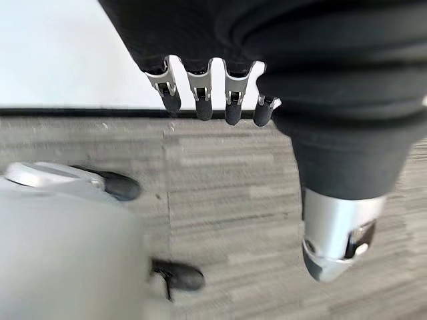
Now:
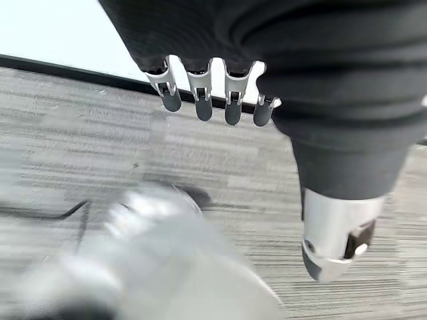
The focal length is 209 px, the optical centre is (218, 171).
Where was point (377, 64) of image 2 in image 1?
on the gripper
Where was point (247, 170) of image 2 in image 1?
[268, 178]
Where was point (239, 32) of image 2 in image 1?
on the gripper
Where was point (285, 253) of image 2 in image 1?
hidden
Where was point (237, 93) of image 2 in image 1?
on the gripper
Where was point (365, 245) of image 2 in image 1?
on the gripper
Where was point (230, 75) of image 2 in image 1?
on the gripper
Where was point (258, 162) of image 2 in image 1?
[278, 167]
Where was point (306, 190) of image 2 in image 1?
on the gripper
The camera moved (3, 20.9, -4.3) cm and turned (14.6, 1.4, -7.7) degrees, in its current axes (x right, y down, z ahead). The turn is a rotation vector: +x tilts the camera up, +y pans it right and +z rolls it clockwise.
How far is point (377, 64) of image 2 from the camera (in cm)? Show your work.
In image 1: it moves with the camera, so can't triangulate
Estimated depth ≈ 4.3 cm
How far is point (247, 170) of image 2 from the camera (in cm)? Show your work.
In image 1: (268, 178)
Lens distortion: small
With the camera's turn undone = (268, 178) rotated by (-14.6, -1.4, 7.7) degrees = (260, 239)
Disparity in y = 239 - 170 = 69 px
Pixels from centre = 239 - 171 = 68 px
Depth = (focal length · move down - pixels from centre · move ahead) / disparity = (209 · 20.9 - 68 · (-4.3)) / 69 = (4368.1 - (-292.4)) / 69 = 4660.5 / 69 = 67.5 cm
